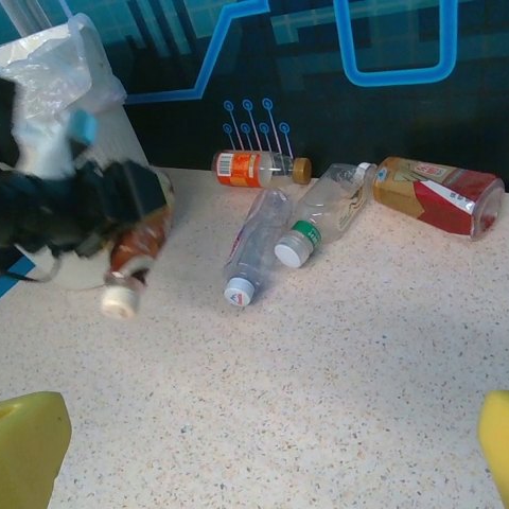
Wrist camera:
Query: Knock the green-cap bottle @ x=322, y=217 into the red-label bottle @ x=439, y=195: which way does the red-label bottle @ x=439, y=195 go on camera, right or left?
Options: right | left
Result: right
Query: Is the list [the red-label bottle @ x=439, y=195, the green-cap bottle @ x=322, y=217] already sorted by image x from smallest to largest, with x growing rightward?
Options: yes | no
Result: no
